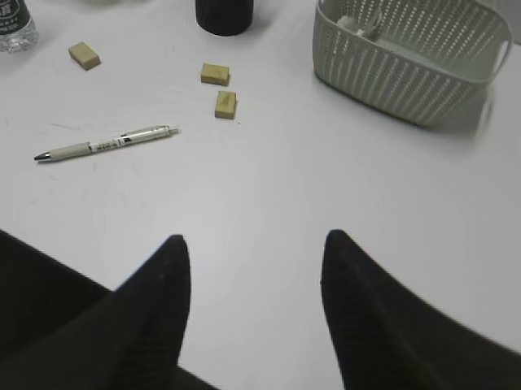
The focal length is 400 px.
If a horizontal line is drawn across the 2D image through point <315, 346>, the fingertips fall above it.
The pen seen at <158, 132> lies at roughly 429 mm from the camera.
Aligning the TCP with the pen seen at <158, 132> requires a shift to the left.
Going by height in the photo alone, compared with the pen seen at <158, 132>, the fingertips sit lower.
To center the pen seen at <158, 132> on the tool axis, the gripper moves 101 mm to the left and 57 mm down.
